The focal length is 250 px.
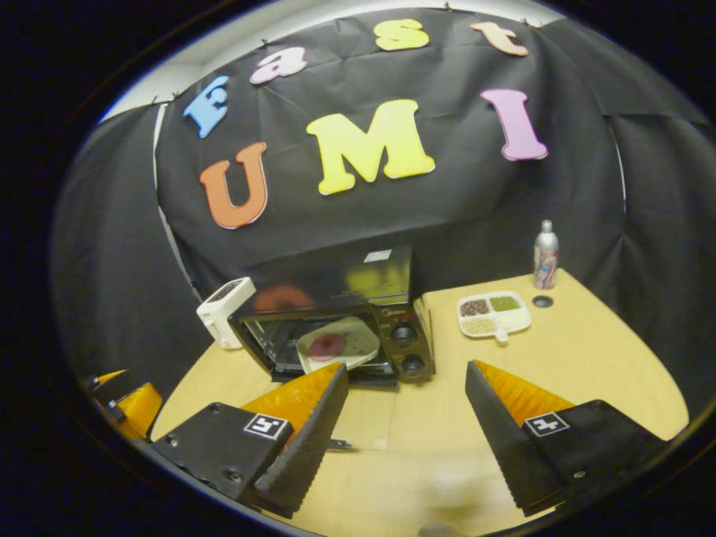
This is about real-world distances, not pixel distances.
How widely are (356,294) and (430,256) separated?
40.9 centimetres

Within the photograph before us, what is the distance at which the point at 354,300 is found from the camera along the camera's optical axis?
13.27 inches

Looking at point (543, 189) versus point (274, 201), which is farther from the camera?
point (274, 201)

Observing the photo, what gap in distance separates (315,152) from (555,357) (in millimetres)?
846

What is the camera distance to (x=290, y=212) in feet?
2.384

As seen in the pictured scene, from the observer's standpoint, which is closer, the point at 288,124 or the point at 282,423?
the point at 282,423

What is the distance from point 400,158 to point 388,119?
0.151m

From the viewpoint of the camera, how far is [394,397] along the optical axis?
0.346 m

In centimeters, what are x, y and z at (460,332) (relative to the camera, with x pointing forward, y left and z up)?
(45.7, -21.6, -15.7)

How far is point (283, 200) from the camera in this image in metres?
0.715

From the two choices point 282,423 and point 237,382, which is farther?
point 237,382

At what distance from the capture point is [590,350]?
24.3 cm

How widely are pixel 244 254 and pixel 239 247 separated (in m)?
0.036

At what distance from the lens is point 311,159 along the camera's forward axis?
65.7cm

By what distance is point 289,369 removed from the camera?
0.427m

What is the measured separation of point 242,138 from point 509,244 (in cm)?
97.6

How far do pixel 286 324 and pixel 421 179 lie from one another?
1.824 ft

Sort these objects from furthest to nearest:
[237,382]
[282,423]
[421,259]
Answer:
[421,259]
[237,382]
[282,423]

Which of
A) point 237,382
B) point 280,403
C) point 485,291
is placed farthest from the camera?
point 485,291

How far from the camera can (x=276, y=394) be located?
0.343ft

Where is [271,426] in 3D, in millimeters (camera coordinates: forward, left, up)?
(69, 38, -68)

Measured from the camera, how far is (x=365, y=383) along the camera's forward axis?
0.374m

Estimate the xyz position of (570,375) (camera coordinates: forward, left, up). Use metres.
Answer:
(0.226, -0.333, -0.201)
